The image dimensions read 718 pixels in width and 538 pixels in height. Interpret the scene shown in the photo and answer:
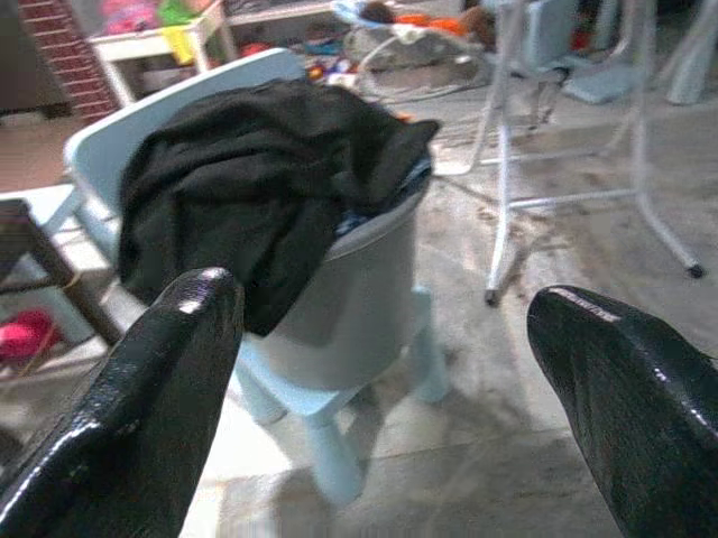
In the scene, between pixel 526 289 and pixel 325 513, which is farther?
pixel 526 289

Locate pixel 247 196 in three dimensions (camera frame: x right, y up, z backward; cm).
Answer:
(-10.0, 6.4, -40.0)

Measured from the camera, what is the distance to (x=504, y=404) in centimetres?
92.9

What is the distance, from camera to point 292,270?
408 millimetres

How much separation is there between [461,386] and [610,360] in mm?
940

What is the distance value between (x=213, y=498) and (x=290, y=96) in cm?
75.5

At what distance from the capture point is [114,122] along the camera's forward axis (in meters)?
0.582

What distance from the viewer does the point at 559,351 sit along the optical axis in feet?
0.298

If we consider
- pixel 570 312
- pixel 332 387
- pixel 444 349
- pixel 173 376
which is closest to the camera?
pixel 173 376

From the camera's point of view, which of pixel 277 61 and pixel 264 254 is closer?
pixel 264 254

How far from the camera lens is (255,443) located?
93.4cm

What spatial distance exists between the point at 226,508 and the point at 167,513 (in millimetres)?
909

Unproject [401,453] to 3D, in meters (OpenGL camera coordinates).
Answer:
(0.074, -0.354, -0.885)

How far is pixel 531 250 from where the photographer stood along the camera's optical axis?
1.232 meters

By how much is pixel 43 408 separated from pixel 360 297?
38.22 inches

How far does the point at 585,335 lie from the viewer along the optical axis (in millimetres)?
81

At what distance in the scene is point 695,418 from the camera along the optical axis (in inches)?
2.26

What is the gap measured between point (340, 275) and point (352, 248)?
44mm

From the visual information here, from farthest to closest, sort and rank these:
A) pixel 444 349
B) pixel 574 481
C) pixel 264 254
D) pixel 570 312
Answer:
1. pixel 444 349
2. pixel 574 481
3. pixel 264 254
4. pixel 570 312

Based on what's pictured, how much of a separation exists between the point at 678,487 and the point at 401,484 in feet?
2.854

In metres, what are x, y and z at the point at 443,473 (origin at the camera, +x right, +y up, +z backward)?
(0.151, -0.378, -0.851)

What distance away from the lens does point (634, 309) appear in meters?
0.077

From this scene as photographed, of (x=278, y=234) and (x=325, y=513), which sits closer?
(x=278, y=234)
